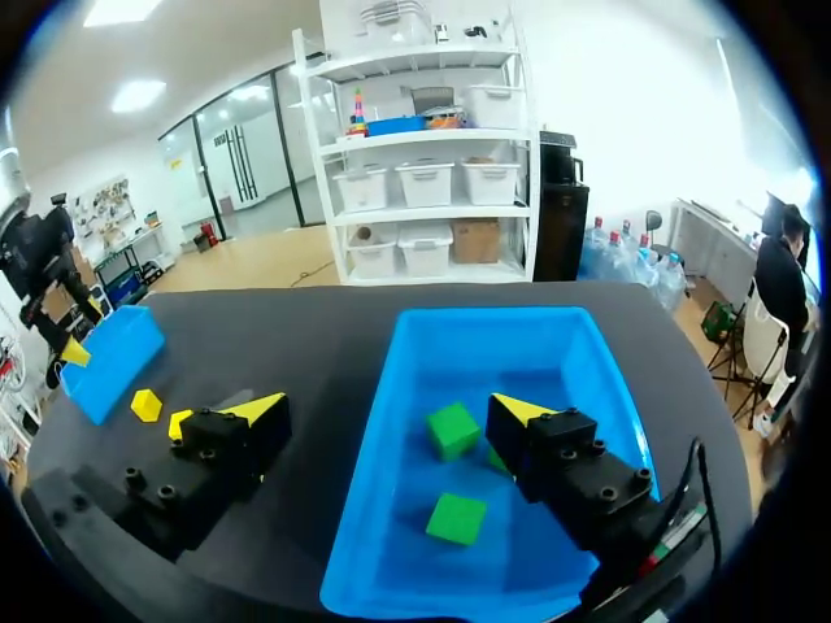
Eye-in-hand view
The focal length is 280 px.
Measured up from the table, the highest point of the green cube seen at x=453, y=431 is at 1.3 in.
